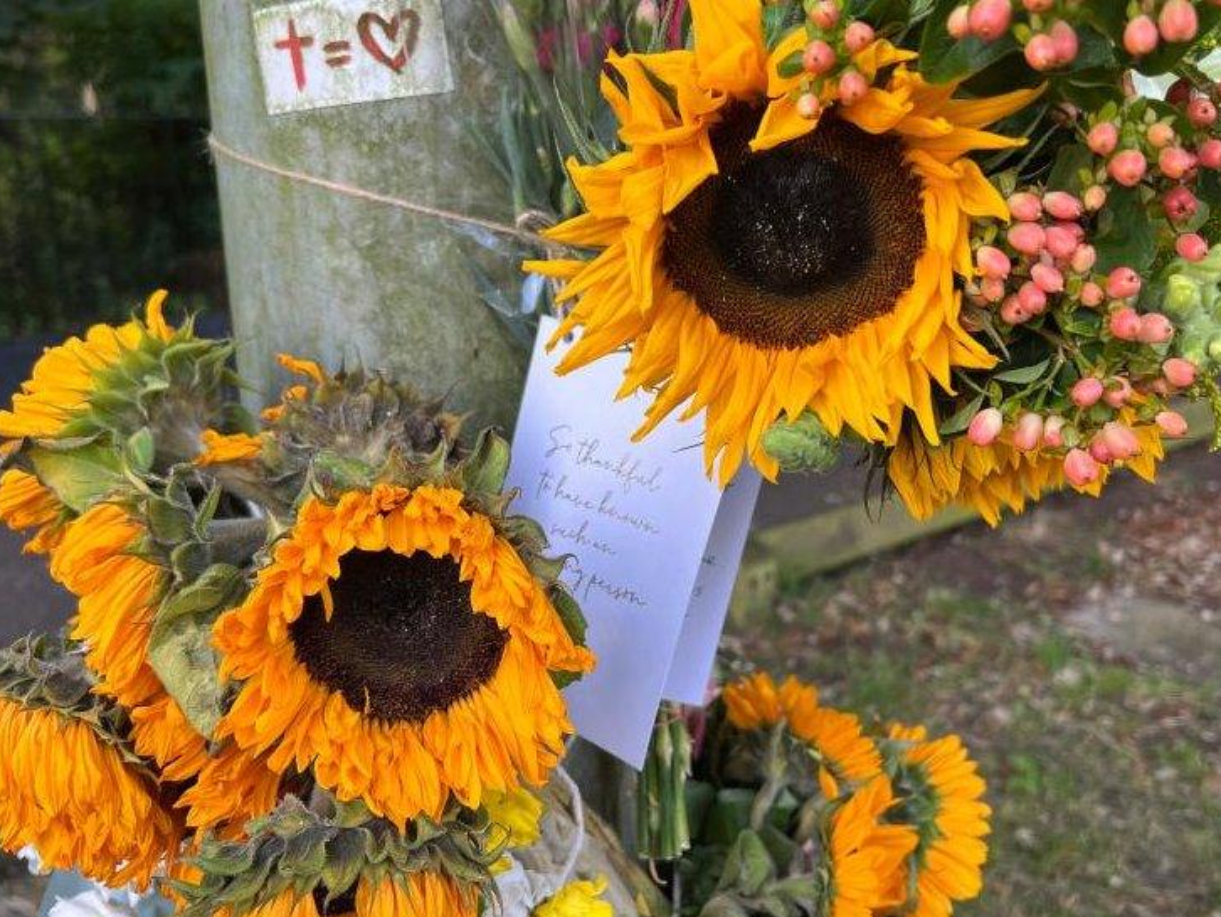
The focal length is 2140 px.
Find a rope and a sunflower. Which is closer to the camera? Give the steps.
Rope: pixel (377, 196), depth ~ 83.4 cm
Sunflower: pixel (399, 653), depth ~ 74.6 cm
Depths: 74.6 < 83.4
Closer to the camera: sunflower
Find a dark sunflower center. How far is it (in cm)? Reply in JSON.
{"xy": [796, 233], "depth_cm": 70.4}
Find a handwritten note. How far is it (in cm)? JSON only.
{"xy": [623, 540], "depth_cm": 84.0}
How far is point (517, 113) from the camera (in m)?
0.824
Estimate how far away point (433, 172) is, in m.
0.833
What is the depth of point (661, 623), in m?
0.833
